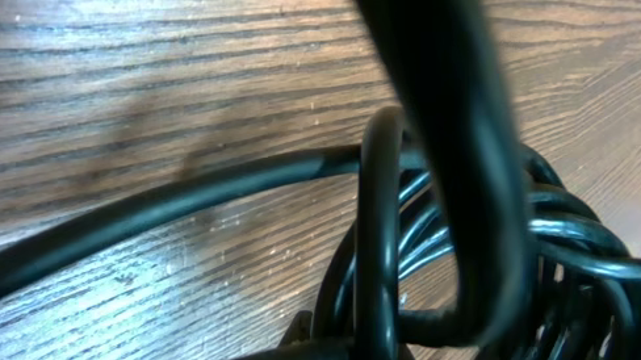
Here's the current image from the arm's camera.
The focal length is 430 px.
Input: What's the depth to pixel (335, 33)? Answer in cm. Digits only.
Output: 12.5
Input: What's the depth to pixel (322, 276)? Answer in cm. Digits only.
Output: 15.5
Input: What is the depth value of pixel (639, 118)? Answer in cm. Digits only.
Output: 34.3
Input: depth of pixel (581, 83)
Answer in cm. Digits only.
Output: 24.4
